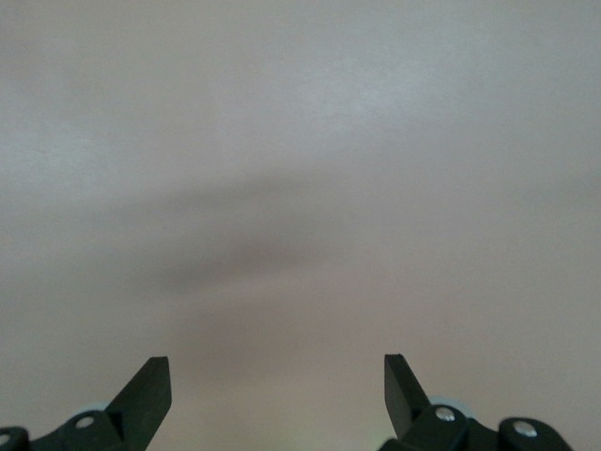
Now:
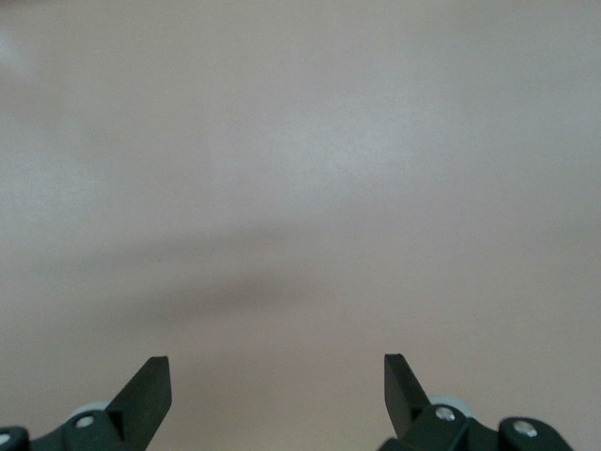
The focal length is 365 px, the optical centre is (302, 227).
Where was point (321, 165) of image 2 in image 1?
[346, 108]
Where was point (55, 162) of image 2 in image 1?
[36, 119]
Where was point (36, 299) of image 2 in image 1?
[37, 274]
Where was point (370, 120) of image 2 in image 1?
[405, 47]
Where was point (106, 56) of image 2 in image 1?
out of view
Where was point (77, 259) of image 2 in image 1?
[75, 230]
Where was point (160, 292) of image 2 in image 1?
[168, 263]
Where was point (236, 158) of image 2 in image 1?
[243, 103]
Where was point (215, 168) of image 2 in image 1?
[219, 117]
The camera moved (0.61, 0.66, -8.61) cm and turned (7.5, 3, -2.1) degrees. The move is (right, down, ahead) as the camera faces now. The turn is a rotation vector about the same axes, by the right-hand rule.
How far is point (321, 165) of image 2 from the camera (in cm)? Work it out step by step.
In image 1: (346, 108)
Lens distortion: small
Corrected for the turn = (346, 108) rotated by (-7.5, -3, 2.1) degrees = (329, 161)
Disparity in x = 329 - 321 = 8 px, too small to triangulate
Estimated depth ≈ 60.6 cm
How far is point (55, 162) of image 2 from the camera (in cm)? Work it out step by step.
In image 1: (36, 119)
Lens distortion: small
Corrected for the turn = (36, 119) rotated by (-7.5, -3, 2.1) degrees = (18, 156)
Disparity in x = 18 - 55 = -37 px
Pixels from centre = 18 - 302 = -284 px
Depth = (focal length × move right - pixels from centre × move ahead) / disparity = (365 × 0.61 - (-284) × (-8.61)) / (-37) = (222.65 - 2445.24) / (-37) = -2222.59 / (-37) = 60.1 cm
